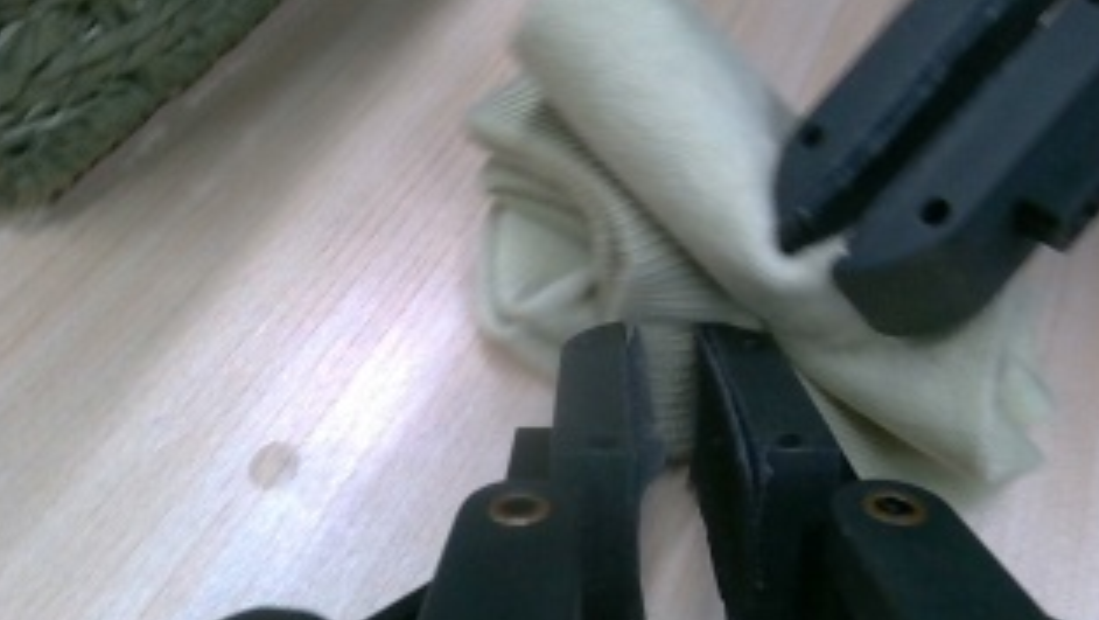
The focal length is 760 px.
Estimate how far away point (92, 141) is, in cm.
11.1
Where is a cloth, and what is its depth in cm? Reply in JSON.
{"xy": [635, 131], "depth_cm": 7.9}
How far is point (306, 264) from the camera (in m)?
0.115
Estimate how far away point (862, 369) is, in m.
0.092
